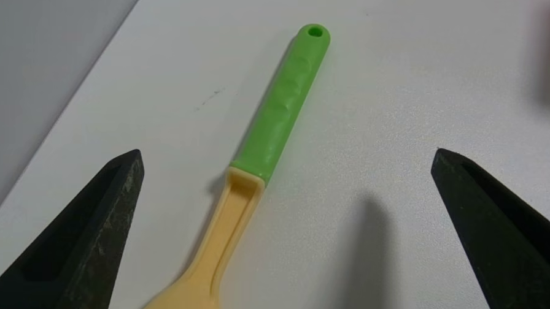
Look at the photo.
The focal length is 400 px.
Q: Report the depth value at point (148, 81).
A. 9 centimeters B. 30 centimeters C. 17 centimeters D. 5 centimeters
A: C. 17 centimeters
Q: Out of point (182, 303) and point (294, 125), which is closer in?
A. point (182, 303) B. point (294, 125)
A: A. point (182, 303)
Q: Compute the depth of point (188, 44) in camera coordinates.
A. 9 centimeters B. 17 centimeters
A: B. 17 centimeters
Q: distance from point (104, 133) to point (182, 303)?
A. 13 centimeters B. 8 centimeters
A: B. 8 centimeters
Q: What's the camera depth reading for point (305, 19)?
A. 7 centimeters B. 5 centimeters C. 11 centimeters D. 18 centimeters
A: D. 18 centimeters
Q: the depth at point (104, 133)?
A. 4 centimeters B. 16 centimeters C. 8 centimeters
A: B. 16 centimeters
